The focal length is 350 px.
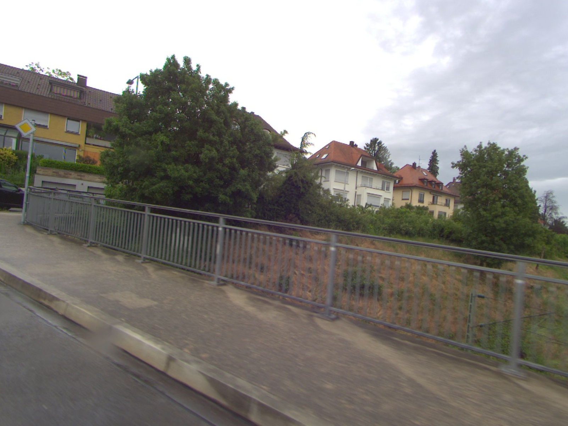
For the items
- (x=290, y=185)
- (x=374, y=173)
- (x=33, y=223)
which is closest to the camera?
(x=33, y=223)

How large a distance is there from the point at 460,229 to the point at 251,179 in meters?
26.3

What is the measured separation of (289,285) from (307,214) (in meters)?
7.31

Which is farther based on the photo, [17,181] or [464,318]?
[17,181]

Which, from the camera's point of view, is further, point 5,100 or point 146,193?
point 5,100

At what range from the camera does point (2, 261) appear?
6481 millimetres

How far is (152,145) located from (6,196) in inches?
305

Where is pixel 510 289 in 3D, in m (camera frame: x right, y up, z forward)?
(22.51, -7.26, 33.15)

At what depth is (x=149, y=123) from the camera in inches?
667

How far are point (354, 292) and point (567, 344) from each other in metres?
22.1

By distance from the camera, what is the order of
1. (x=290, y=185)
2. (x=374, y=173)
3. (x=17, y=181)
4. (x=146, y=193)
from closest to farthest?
(x=146, y=193) → (x=290, y=185) → (x=17, y=181) → (x=374, y=173)

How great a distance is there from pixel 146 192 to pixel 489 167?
28762mm

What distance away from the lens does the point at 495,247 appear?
30.3 m

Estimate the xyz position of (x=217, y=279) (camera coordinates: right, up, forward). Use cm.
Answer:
(-353, -340, 1891)

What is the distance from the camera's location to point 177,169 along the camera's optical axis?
651 inches

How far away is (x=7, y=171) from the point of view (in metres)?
30.3

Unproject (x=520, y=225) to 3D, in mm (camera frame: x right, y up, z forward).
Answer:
(20204, -1022, 28497)

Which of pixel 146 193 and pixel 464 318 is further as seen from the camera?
pixel 464 318

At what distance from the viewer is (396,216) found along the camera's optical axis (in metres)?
33.6

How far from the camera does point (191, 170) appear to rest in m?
16.8

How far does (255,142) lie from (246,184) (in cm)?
239

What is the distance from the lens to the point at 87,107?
36921 mm

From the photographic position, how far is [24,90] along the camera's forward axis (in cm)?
3466
